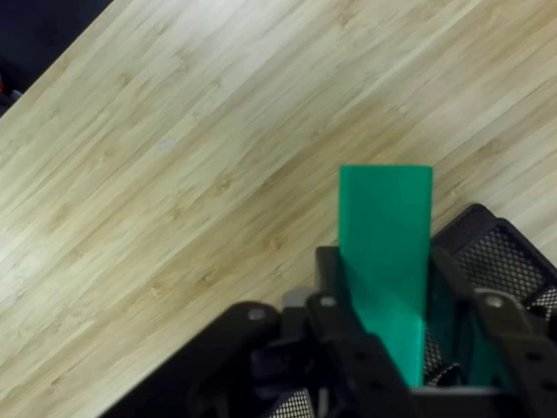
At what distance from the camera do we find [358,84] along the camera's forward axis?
0.269m

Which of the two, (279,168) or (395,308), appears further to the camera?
(279,168)

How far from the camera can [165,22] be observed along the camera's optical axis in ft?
0.963

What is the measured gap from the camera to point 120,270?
12.34 inches

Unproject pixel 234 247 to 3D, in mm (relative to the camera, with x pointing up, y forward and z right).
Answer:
(-23, 294, -26)

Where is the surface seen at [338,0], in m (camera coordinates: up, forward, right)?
(0.113, 0.268, 0.033)

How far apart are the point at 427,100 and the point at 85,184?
212 millimetres

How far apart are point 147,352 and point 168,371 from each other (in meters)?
0.231

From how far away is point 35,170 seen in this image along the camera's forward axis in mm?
323

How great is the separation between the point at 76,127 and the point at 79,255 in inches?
3.21

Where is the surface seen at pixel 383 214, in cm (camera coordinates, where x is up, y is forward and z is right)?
(-0.2, 15.5, 3.3)

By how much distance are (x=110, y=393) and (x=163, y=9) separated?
0.243 metres

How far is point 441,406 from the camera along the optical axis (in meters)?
0.090

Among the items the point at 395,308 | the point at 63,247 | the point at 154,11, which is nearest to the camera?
the point at 395,308

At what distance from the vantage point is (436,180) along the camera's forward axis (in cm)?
26.3

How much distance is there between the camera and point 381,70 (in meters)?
0.266

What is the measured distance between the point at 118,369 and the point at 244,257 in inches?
4.54

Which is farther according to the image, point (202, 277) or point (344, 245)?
point (202, 277)

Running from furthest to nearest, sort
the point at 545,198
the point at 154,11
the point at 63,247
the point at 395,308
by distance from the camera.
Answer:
the point at 63,247 > the point at 154,11 > the point at 545,198 > the point at 395,308

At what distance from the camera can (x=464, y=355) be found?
0.131 metres

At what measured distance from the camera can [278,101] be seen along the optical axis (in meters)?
0.281

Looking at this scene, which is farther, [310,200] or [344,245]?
[310,200]

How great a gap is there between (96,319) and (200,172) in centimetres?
12.0
